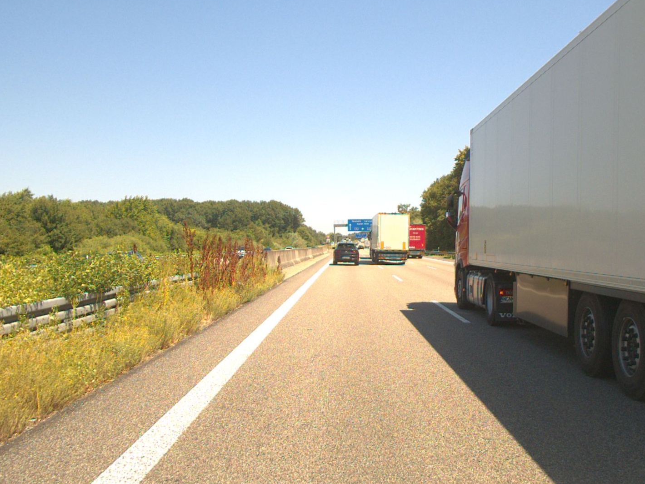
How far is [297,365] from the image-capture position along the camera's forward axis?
9.27 meters

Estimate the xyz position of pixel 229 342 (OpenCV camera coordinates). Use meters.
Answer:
(-1.42, 1.47, 11.35)

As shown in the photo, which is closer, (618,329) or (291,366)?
(618,329)

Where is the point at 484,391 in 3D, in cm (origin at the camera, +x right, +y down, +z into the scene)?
(169, 149, 758)

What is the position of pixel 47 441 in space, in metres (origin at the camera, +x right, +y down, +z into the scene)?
(-2.11, 1.47, 5.78)

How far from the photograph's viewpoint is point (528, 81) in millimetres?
11553

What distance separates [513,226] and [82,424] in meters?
8.26

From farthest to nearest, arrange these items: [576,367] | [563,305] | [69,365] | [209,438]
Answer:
[563,305] > [576,367] > [69,365] > [209,438]

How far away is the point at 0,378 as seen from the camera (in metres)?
6.43

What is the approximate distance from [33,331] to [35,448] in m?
2.75

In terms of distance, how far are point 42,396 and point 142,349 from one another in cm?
276

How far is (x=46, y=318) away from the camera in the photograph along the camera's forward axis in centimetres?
949

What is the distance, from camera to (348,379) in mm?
8316

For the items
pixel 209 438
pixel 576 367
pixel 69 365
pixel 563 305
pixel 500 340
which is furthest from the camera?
pixel 500 340

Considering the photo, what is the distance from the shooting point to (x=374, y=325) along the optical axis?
13883 mm

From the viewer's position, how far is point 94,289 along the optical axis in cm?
1166

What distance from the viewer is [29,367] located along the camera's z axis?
7155 mm

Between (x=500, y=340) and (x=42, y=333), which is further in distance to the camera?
(x=500, y=340)

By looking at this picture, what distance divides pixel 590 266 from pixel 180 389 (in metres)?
4.82

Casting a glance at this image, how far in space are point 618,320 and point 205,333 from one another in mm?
6881

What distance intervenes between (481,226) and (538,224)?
4.58m

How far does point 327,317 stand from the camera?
15.2 metres

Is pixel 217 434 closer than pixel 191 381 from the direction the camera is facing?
Yes
